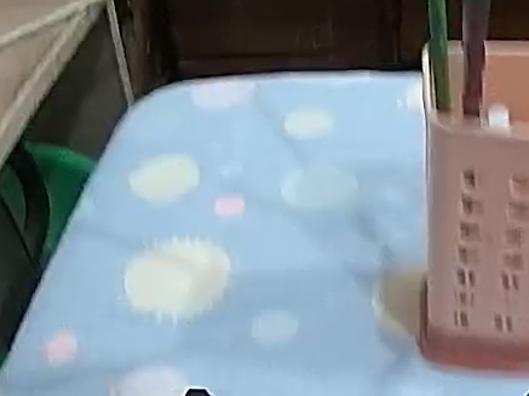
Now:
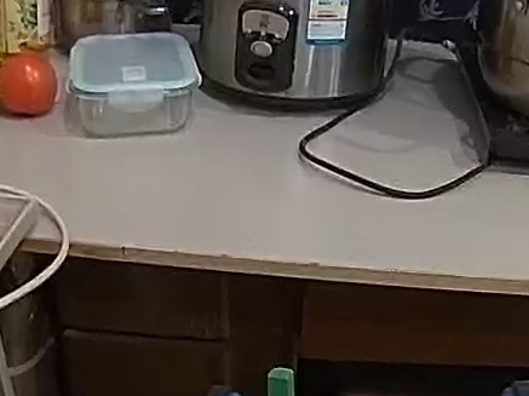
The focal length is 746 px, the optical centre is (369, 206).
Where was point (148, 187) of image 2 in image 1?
out of view
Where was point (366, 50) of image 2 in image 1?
out of view
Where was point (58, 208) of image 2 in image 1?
out of view
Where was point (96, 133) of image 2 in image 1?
out of view
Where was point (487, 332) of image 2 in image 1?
out of view
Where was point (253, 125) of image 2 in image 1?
out of view
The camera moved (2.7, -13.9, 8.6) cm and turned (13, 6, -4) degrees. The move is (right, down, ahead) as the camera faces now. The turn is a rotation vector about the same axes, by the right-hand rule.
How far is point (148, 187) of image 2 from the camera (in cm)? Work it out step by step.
Same point in image 1: out of view, so can't triangulate
Depth ≈ 71.3 cm
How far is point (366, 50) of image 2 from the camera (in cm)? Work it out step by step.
Same point in image 1: out of view, so can't triangulate
Depth ≈ 90.2 cm
